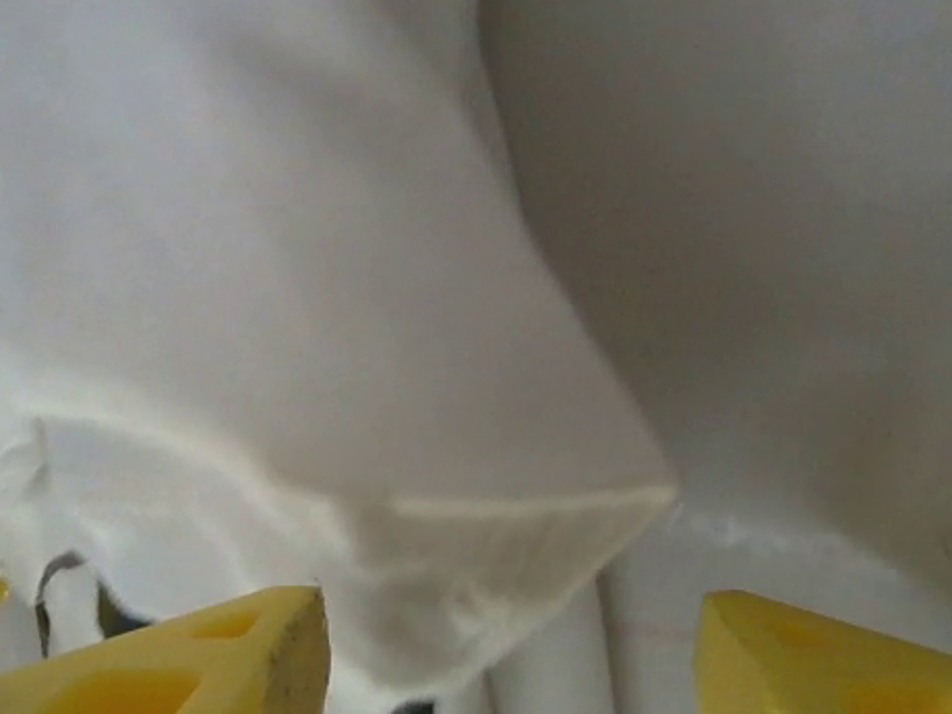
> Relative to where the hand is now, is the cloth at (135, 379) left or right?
I'm going with left.
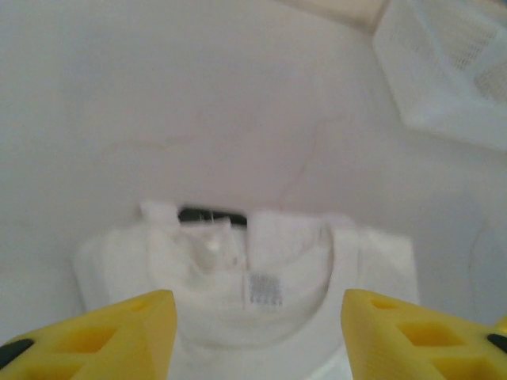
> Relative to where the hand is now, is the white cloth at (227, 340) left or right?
I'm going with left.
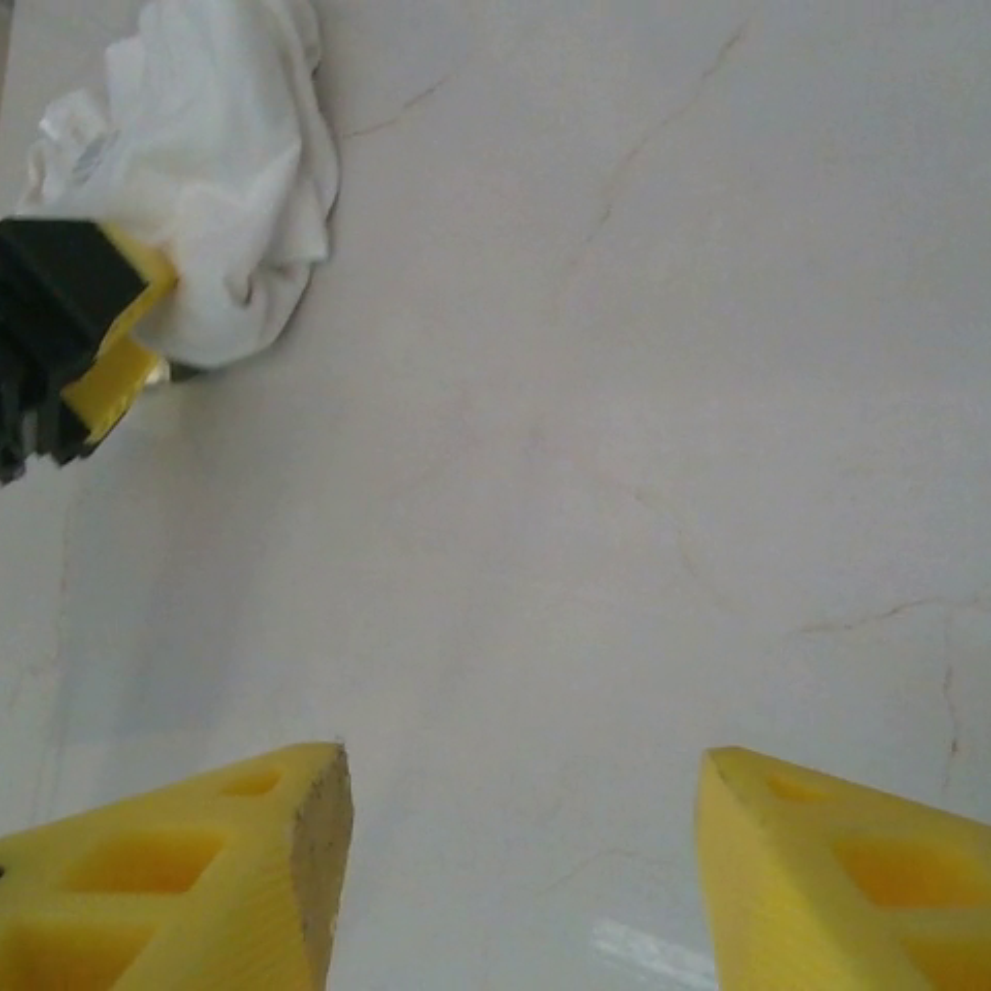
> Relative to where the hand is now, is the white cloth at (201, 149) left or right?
I'm going with left.
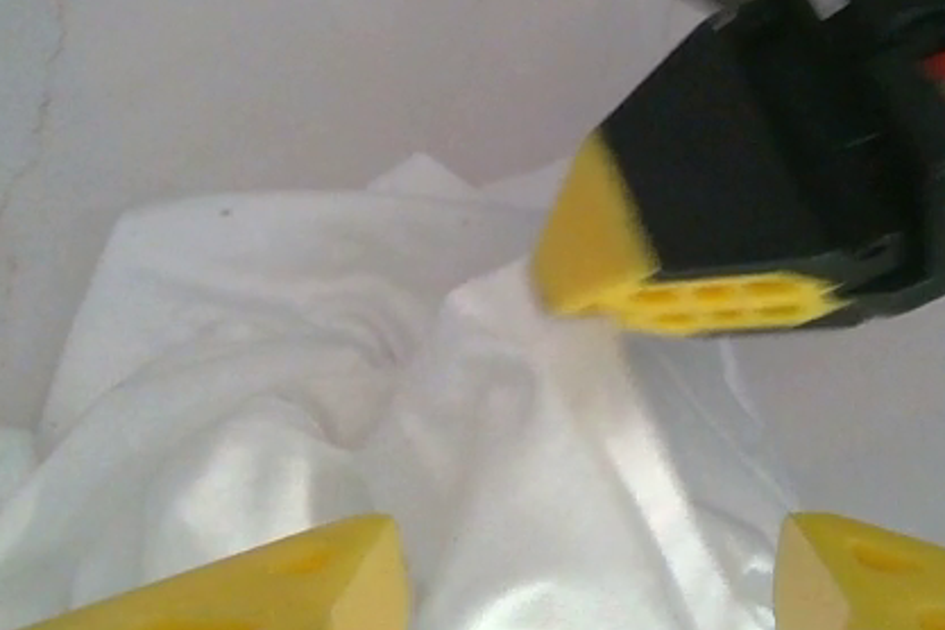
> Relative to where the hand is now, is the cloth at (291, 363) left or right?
I'm going with left.
